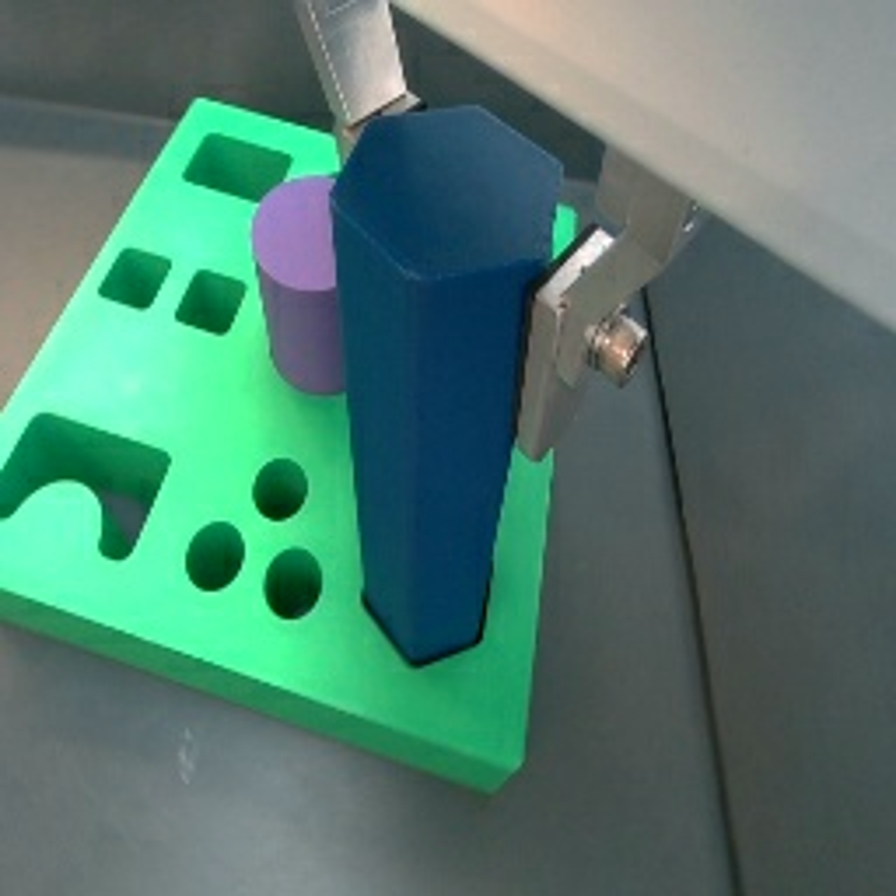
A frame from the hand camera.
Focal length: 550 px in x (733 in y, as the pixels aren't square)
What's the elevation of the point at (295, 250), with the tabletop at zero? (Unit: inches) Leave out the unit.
4
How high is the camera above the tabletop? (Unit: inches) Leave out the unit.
10
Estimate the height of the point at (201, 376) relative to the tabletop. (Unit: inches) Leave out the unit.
2
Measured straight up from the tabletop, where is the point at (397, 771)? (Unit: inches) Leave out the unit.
0
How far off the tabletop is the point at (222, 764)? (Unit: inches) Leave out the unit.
0
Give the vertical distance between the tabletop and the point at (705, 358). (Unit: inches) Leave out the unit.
1
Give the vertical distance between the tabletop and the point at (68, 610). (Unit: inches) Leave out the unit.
2
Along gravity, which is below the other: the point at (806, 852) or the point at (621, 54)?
point at (806, 852)
